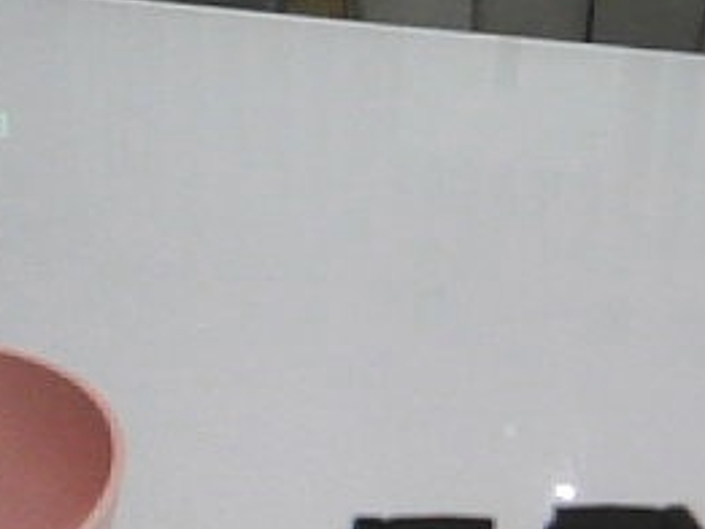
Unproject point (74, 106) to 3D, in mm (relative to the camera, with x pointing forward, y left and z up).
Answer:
(756, 152, 87)

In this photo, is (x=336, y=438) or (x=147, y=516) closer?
(x=147, y=516)

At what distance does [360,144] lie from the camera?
72.7 cm

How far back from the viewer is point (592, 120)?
2.564 ft

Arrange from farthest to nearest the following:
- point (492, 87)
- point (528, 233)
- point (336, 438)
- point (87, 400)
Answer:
point (492, 87) > point (528, 233) > point (336, 438) > point (87, 400)

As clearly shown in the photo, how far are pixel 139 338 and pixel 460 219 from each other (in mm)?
182

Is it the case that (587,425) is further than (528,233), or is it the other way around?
(528,233)

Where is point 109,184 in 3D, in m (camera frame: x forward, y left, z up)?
(0.659, 0.116, 0.039)

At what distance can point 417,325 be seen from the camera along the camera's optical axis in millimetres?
547

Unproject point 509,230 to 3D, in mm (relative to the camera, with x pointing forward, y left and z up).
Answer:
(635, -75, 16)

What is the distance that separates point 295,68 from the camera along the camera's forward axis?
0.83 meters

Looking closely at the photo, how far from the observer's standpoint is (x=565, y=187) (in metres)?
0.69

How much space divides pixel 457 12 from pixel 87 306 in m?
0.83

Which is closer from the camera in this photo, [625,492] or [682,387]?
[625,492]

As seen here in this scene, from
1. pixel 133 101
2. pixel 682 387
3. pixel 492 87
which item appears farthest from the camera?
pixel 492 87

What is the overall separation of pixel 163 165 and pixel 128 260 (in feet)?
0.36

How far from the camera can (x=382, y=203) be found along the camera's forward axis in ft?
2.15

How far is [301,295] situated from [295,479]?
0.13 metres

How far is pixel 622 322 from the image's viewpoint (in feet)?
1.82

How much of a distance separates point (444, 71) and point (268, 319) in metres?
0.34

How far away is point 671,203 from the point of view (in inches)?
26.42

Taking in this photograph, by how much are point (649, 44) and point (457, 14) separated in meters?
0.19

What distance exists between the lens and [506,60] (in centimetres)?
87.4
